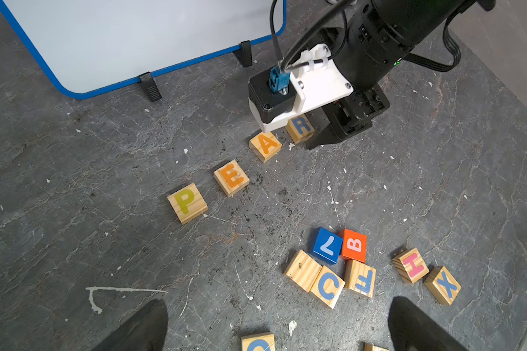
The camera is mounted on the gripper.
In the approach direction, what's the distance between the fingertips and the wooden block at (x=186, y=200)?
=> 0.149 meters ahead.
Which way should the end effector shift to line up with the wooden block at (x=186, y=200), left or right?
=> Hmm, left.
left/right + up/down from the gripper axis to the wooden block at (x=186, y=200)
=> It's 0.096 meters to the left and 0.040 meters down in the gripper's frame.
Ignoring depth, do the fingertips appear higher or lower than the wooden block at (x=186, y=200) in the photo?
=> The fingertips are lower in the photo.
